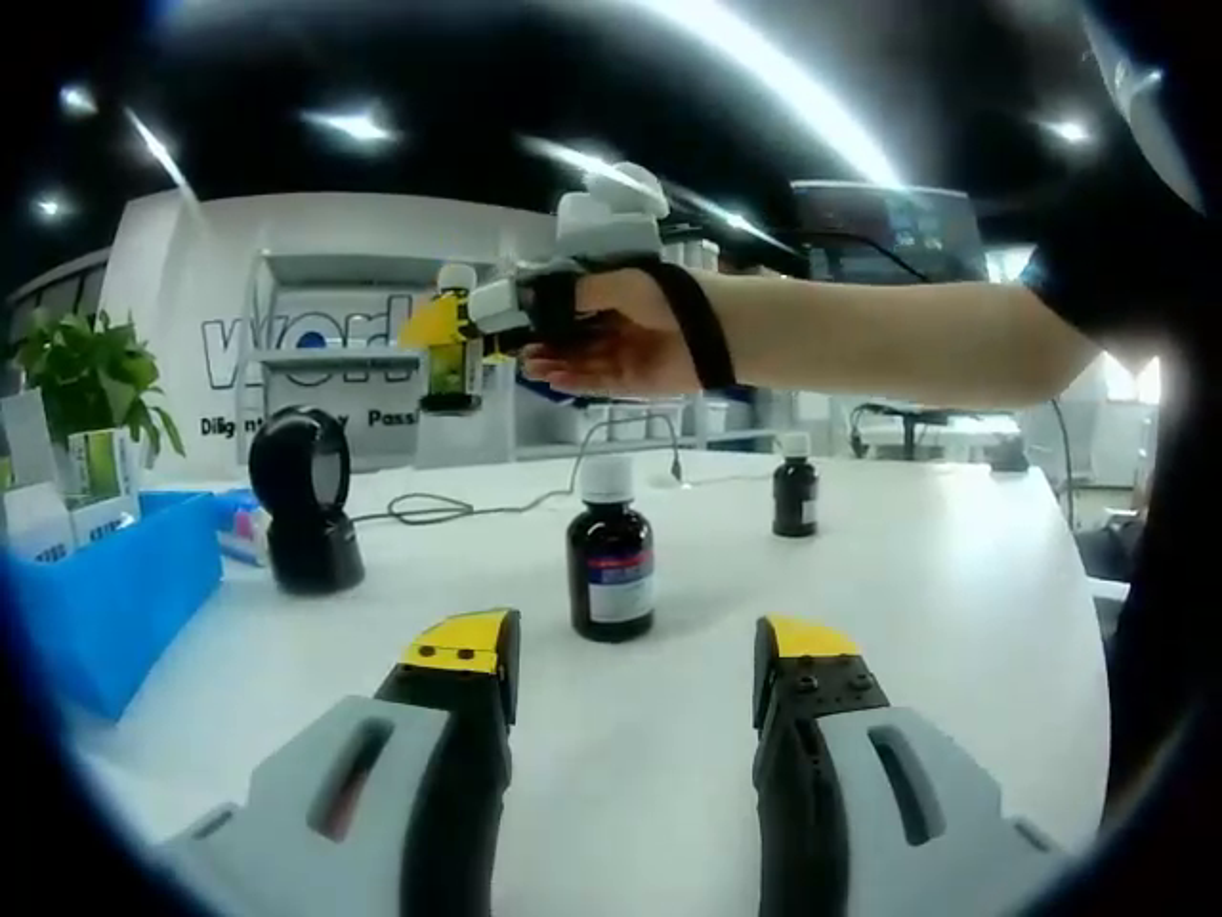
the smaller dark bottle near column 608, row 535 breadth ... 4.7 cm
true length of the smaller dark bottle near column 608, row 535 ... 10.7 cm
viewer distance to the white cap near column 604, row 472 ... 22.6 cm
